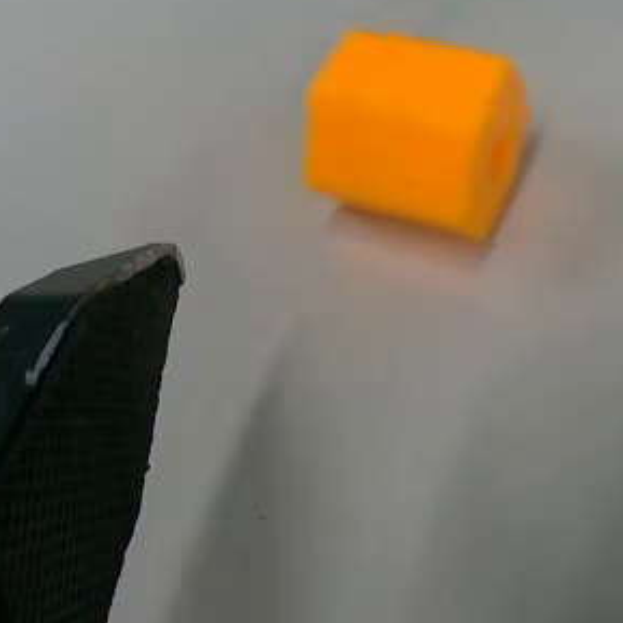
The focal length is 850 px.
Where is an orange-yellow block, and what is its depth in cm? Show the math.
Position in the image: (417, 130)
Edge pixels: (392, 218), (440, 42)
Apparent size = sqrt((440 - 392)^2 + (218 - 42)^2) = 182 px
Actual size: about 2.9 cm
Distance from the camera = focal length * actual size / apparent size = 850 * 2.9 / 182 = 13.5 cm
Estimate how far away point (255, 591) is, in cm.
11.1
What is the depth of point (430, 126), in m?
0.126
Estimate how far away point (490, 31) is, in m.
0.183
